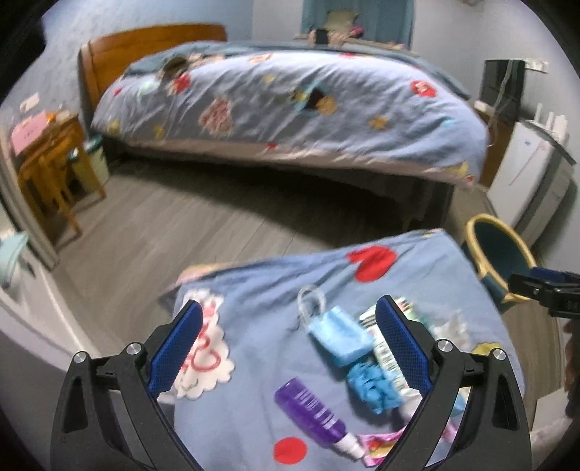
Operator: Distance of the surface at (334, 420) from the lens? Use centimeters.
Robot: 17.1 cm
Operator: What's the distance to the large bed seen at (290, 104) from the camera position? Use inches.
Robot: 22.2 in
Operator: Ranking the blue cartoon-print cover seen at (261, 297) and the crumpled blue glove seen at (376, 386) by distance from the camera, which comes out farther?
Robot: the blue cartoon-print cover
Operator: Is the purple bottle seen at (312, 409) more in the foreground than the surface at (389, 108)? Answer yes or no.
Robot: yes
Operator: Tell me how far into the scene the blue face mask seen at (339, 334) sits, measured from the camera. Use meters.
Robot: 0.242 m
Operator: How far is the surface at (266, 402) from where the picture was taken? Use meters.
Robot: 0.201 m
